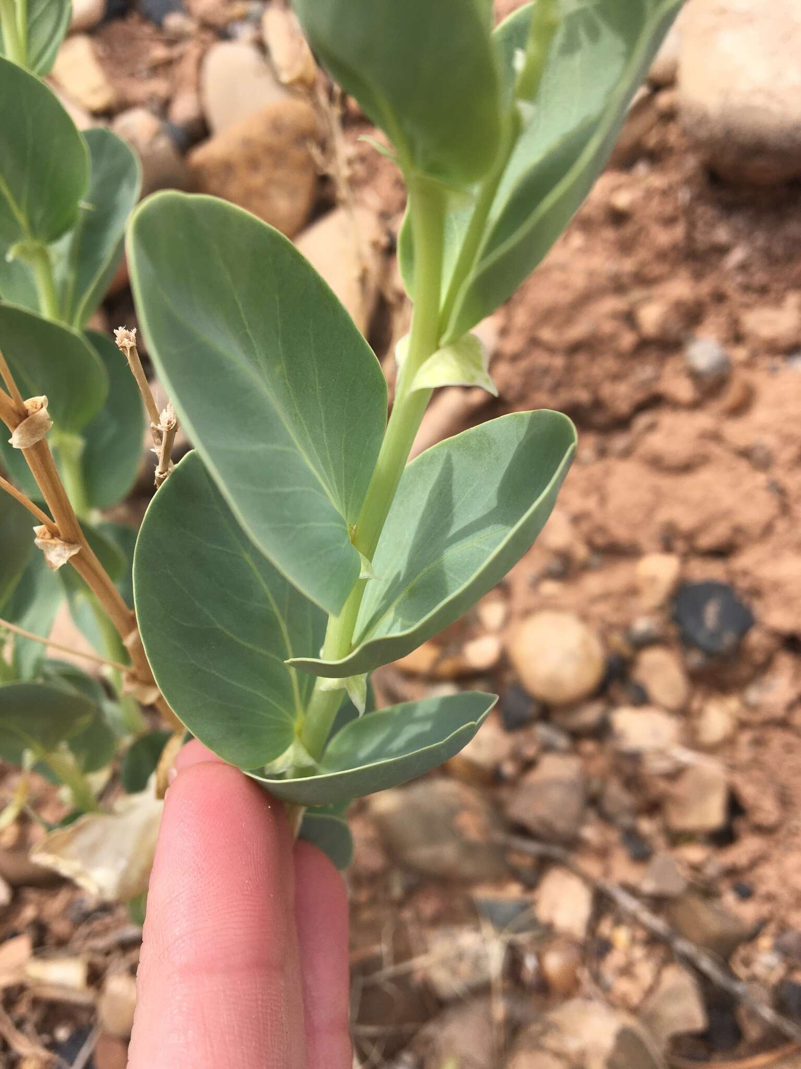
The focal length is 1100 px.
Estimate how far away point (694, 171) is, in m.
0.318
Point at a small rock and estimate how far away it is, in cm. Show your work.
Location: (264, 165)
Opposite edges: (196, 183), (310, 152)
Size in pixels = √((310 - 196)² + (183 - 152)²) = 118 px
Real size ≈ 3.8 cm
Distance = focal length · real size / size in pixels = 1100 · 3.8 / 118 = 35.4 cm
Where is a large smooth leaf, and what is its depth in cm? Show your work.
Location: (263, 382)
Opposite edges: (173, 192), (352, 584)
Size in pixels = √((352 - 173)² + (584 - 192)²) = 431 px
Real size ≈ 5.3 cm
Distance = focal length · real size / size in pixels = 1100 · 5.3 / 431 = 13.5 cm
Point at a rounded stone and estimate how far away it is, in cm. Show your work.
Location: (558, 657)
Opposite edges: (523, 621), (592, 694)
Size in pixels = √((592 - 523)² + (694 - 621)²) = 100 px
Real size ≈ 2.7 cm
Distance = focal length · real size / size in pixels = 1100 · 2.7 / 100 = 29.7 cm
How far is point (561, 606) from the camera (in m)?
0.306
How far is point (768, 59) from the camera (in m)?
0.291
